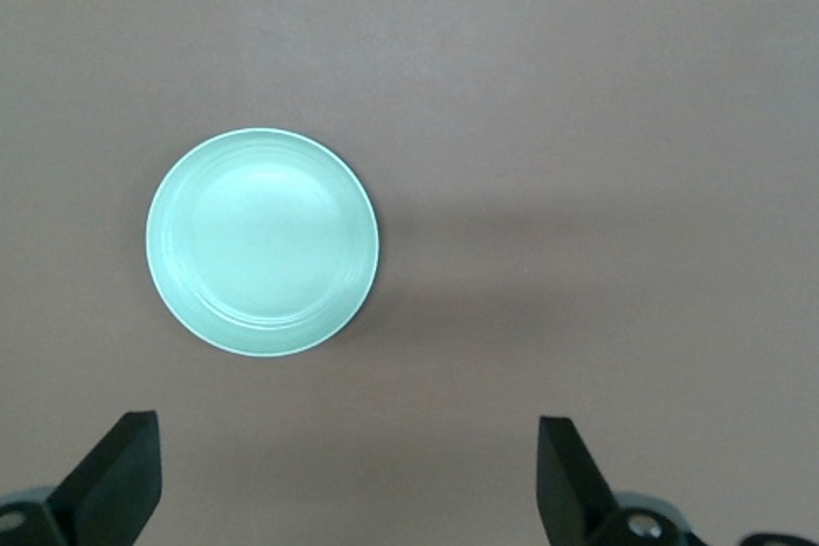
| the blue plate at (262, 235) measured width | 20 cm. |
